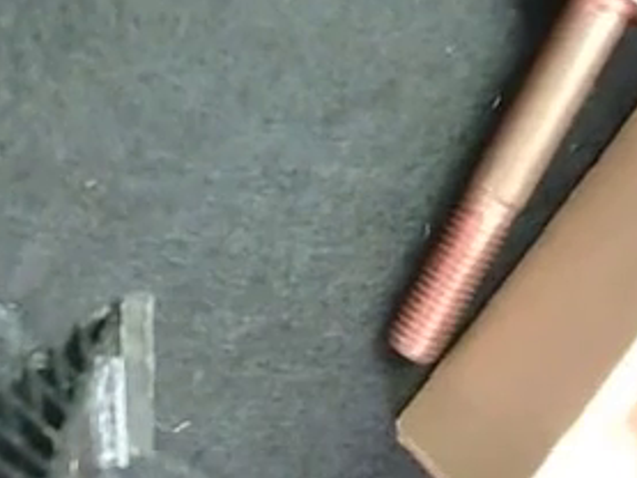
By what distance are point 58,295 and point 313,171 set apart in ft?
0.152

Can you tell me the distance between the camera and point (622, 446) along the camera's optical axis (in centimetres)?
19.3

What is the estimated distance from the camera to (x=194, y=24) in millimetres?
166

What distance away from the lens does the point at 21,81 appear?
0.161 meters

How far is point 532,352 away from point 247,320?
0.046m

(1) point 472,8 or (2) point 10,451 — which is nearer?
(2) point 10,451

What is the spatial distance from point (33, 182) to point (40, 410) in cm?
6.2

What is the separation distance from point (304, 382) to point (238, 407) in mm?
12

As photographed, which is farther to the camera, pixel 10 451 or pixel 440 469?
pixel 440 469

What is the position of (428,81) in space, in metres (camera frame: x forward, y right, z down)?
(0.177, 0.019, -0.027)

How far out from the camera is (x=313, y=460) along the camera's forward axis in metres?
0.177

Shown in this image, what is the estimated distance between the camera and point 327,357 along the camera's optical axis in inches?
6.93

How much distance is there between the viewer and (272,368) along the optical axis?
0.174 metres

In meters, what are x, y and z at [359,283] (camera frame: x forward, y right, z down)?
(0.177, 0.007, 0.008)

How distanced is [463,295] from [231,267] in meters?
0.040

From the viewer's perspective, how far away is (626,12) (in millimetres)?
174

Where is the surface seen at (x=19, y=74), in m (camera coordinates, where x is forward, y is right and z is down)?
(0.161, -0.047, -0.026)

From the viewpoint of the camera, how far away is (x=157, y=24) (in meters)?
0.165

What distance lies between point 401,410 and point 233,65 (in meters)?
0.065

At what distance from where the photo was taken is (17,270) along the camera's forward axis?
163 millimetres
